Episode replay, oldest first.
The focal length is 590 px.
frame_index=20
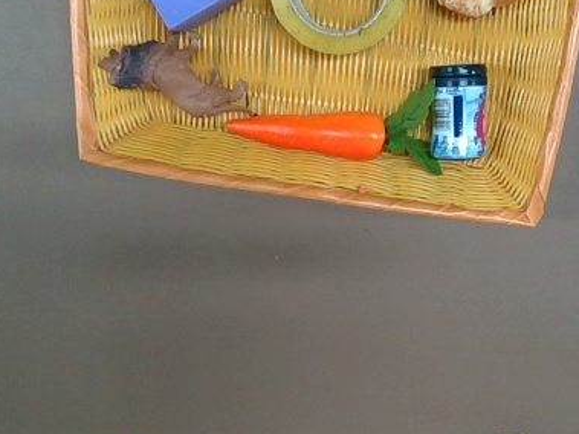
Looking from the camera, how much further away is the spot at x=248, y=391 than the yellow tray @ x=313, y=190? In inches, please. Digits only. 4.9
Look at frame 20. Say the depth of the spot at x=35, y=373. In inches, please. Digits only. 25.8
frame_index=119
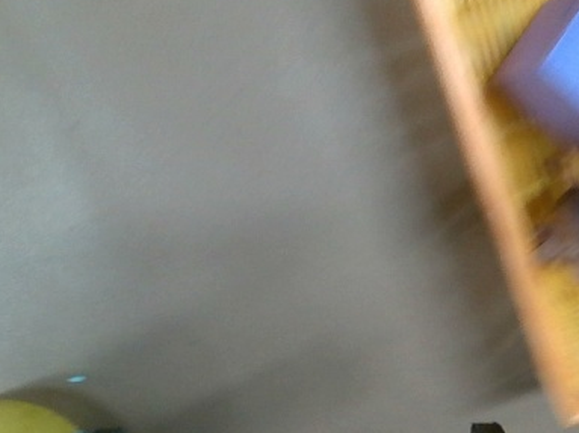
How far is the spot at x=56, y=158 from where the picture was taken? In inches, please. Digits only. 12.8
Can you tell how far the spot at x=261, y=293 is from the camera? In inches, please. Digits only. 13.0
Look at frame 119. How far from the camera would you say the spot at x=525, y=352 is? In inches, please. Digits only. 12.9
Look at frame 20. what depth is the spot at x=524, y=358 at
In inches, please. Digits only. 22.6
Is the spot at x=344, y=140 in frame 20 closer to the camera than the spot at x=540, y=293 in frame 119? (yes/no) no
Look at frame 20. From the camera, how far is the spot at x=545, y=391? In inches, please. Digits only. 22.9
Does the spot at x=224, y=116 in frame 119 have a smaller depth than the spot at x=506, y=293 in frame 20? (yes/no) yes
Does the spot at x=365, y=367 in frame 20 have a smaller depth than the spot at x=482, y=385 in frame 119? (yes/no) no
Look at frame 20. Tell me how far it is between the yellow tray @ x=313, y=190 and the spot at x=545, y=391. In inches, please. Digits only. 12.9
